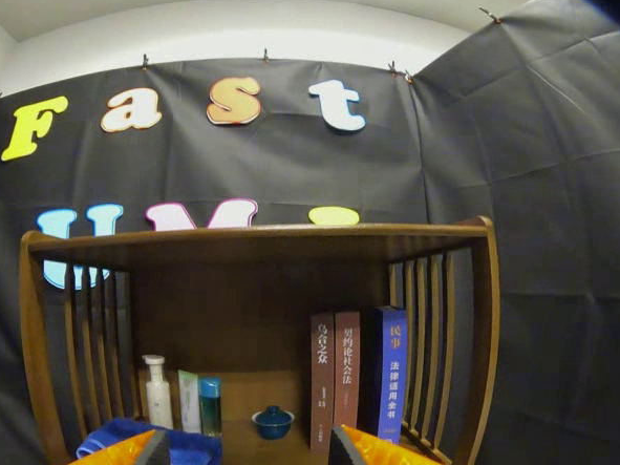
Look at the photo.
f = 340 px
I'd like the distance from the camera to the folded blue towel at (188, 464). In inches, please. About 12.0 inches
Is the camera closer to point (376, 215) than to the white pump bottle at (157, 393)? No
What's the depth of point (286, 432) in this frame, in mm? About 509 millimetres
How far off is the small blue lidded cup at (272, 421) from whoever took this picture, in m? About 0.490 metres
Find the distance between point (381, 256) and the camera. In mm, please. About 569 millimetres
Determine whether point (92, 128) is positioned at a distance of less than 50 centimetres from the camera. No
